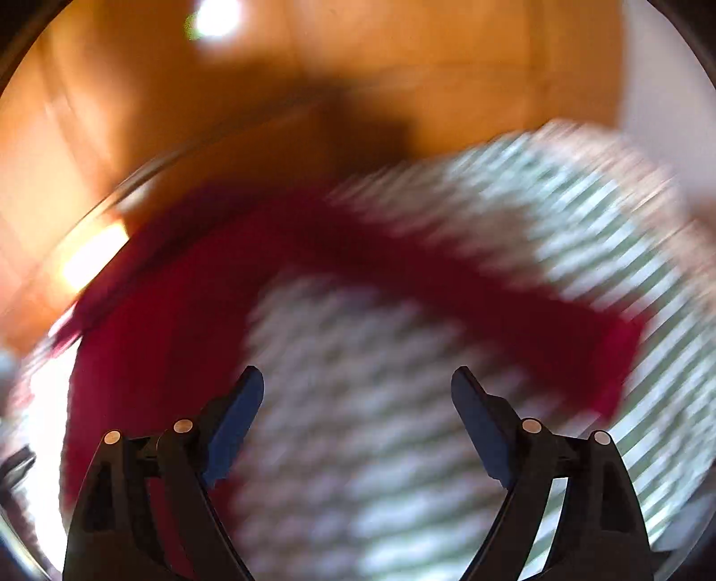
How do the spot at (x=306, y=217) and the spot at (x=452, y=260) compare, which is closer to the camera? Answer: The spot at (x=452, y=260)
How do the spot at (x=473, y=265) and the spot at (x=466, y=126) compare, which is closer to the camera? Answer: The spot at (x=473, y=265)
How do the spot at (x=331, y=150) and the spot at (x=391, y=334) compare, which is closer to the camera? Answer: The spot at (x=391, y=334)
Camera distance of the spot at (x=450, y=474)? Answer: 5.9 inches
